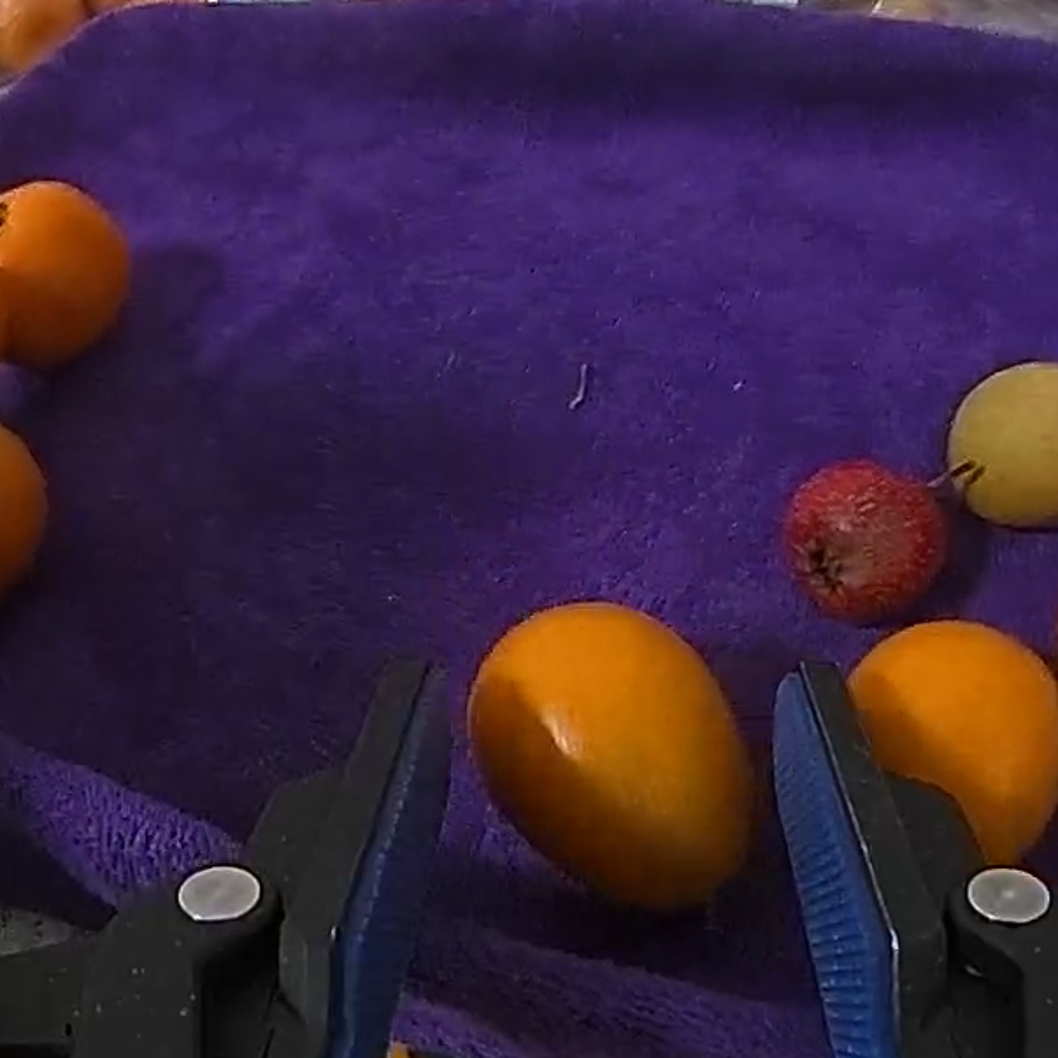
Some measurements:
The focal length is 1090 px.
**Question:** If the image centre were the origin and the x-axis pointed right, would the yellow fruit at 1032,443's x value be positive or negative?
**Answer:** positive

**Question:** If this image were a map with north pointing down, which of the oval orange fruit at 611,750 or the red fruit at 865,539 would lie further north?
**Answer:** the oval orange fruit

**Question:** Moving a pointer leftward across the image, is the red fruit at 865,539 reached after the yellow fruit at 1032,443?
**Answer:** yes

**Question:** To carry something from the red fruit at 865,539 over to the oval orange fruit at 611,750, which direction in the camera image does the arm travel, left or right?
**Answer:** left

